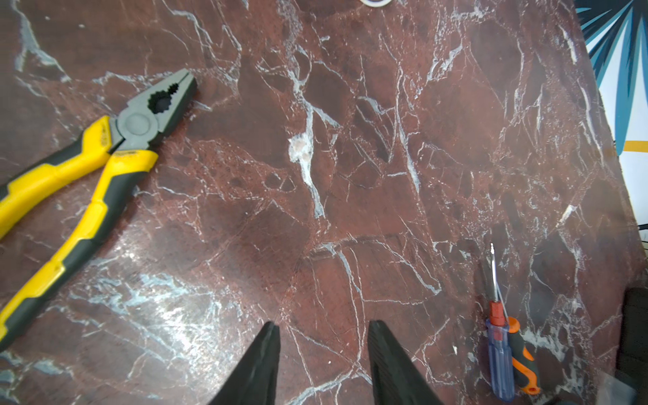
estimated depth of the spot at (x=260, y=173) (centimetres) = 17.4
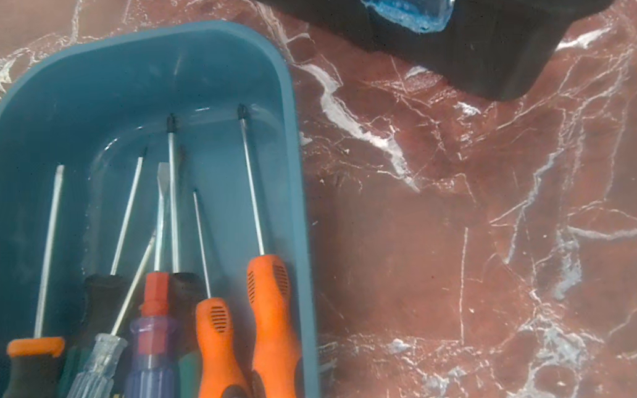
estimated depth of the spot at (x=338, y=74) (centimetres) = 28.1
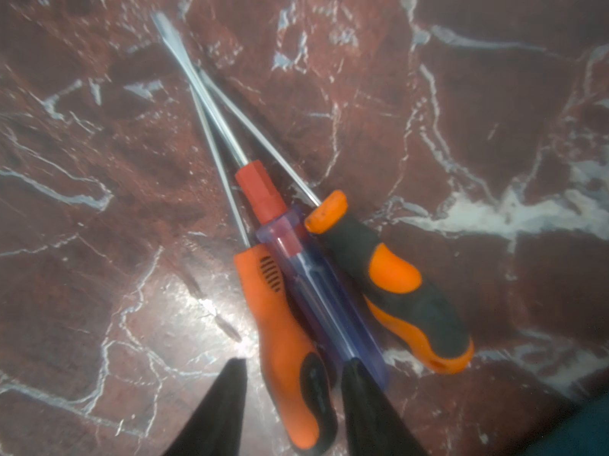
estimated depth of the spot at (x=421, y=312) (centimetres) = 9.4
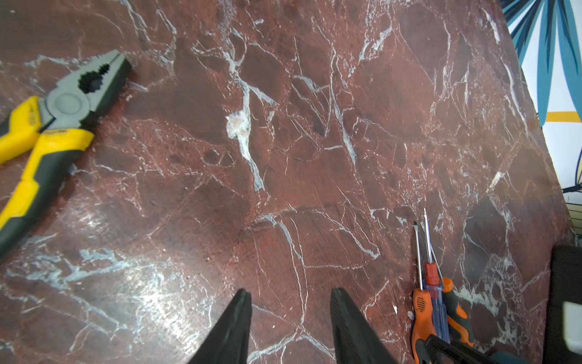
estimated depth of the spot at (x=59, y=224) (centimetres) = 13.4
